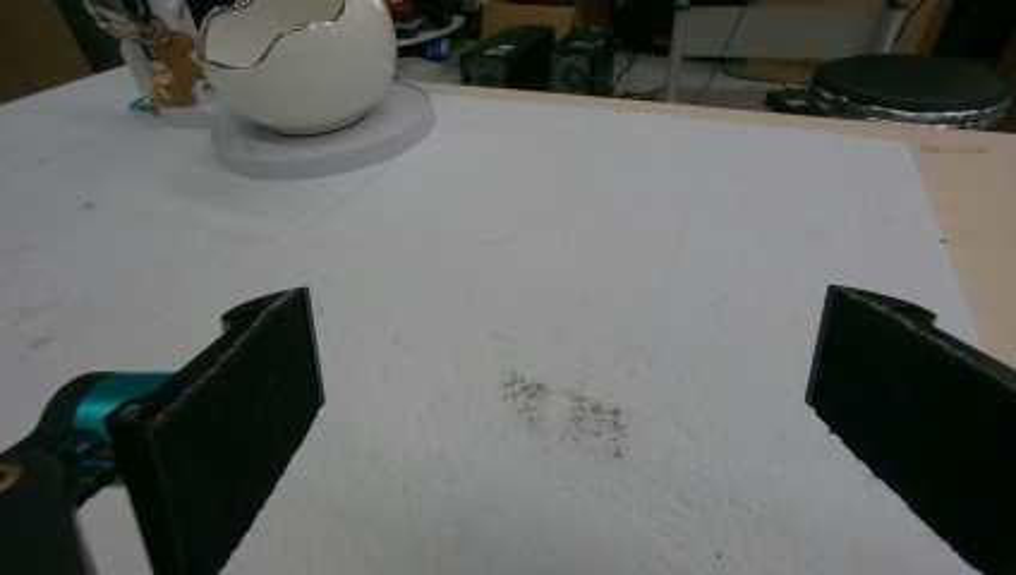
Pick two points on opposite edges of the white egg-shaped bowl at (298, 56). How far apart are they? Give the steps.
Real size ≈ 12.1 cm
Edge pixels: (204, 67), (394, 67)
Size in the image = 394 - 204 = 190 px
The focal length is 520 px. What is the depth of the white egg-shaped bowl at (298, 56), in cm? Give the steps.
Distance from the camera = focal length × real size / size in the image = 520 × 12.1 / 190 = 33.1 cm
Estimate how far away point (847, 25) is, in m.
1.592
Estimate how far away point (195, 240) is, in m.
0.300
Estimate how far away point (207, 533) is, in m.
0.062
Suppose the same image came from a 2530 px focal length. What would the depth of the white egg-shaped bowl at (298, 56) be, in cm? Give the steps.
Distance from the camera = focal length × real size / size in the image = 2530 × 12.1 / 190 = 161.1 cm
